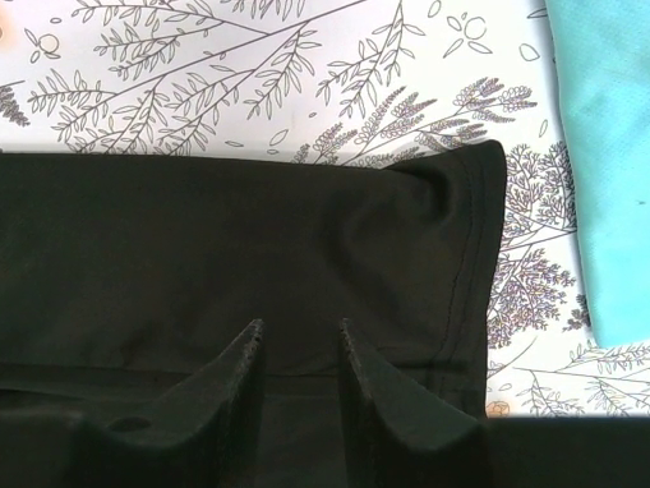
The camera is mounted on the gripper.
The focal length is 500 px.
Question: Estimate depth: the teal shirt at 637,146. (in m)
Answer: ~0.197 m

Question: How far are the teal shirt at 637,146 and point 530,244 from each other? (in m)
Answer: ~0.060 m

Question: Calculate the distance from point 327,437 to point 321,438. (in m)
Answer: ~0.004 m

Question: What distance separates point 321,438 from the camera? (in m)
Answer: ~0.271 m

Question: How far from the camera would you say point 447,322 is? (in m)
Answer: ~0.245 m

